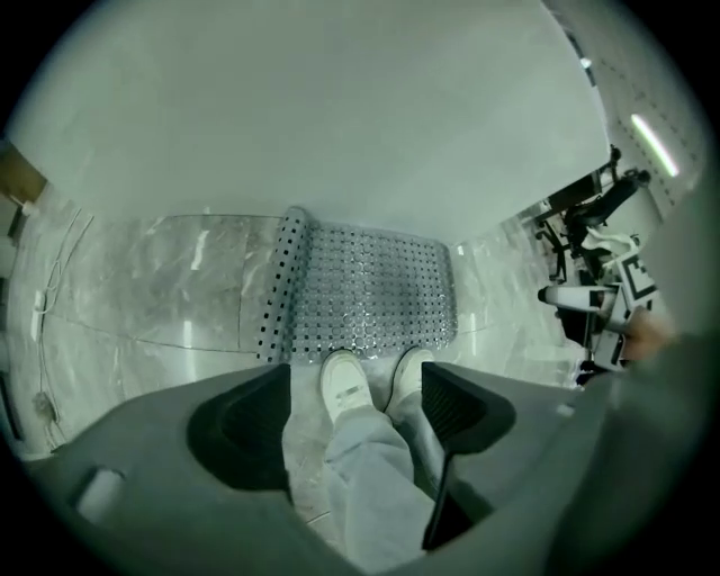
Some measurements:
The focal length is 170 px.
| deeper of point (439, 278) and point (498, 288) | Point (498, 288). |
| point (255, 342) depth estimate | 33.5 centimeters. |
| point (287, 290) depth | 34.8 centimeters. |
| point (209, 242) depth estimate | 34.1 centimeters. |
